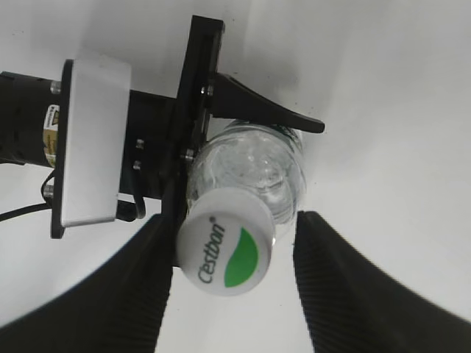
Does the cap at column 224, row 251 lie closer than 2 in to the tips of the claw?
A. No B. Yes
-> B. Yes
